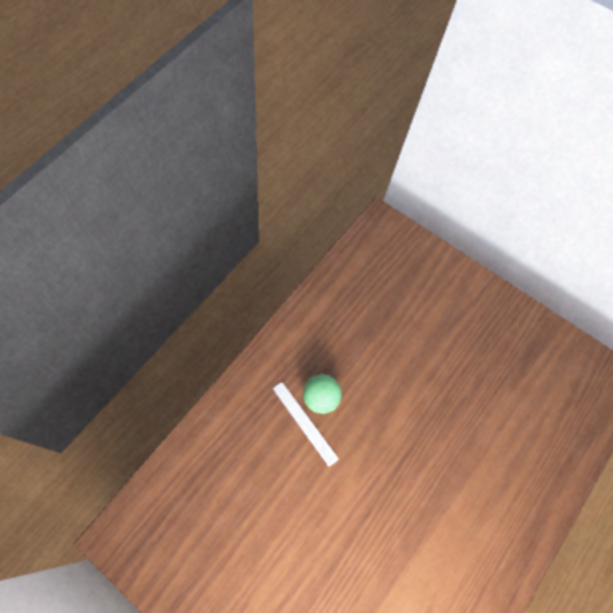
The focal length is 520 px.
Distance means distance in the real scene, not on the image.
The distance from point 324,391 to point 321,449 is 0.107 m.
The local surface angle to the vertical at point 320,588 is 90°.
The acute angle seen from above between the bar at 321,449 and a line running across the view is 53°.
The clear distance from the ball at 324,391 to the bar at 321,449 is 0.017 m.
